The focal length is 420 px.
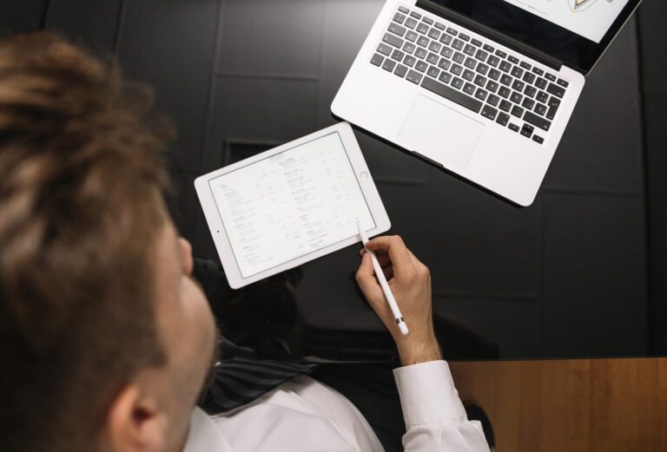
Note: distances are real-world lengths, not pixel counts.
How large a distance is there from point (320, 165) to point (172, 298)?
33cm

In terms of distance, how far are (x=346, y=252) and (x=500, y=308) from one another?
0.79 feet

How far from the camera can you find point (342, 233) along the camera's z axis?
607 mm

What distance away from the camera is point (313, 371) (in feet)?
2.31

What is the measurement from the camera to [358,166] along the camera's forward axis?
625 millimetres

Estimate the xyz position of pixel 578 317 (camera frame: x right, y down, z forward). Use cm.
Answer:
(36, 13, 62)

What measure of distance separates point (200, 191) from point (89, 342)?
1.14 ft

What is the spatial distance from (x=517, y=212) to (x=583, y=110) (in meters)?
0.20

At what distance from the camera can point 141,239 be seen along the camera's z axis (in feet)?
1.00

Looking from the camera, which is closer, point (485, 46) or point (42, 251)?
point (42, 251)

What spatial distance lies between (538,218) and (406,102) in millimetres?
267

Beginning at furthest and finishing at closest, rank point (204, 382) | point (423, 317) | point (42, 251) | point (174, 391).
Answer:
point (423, 317)
point (204, 382)
point (174, 391)
point (42, 251)

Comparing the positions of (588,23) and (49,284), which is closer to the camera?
(49,284)

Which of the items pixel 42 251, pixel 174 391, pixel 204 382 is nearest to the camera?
pixel 42 251

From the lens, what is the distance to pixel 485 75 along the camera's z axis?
25.2 inches

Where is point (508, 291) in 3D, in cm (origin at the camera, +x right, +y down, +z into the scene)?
(26, 10, 62)

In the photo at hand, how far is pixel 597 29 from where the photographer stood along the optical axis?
0.60m

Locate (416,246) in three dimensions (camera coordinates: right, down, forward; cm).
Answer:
(12, 3, 63)

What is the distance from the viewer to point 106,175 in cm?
29

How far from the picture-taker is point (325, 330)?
0.60 m

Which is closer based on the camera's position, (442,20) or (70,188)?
(70,188)

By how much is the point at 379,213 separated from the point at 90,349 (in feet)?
1.36

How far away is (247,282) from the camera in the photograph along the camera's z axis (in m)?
0.59
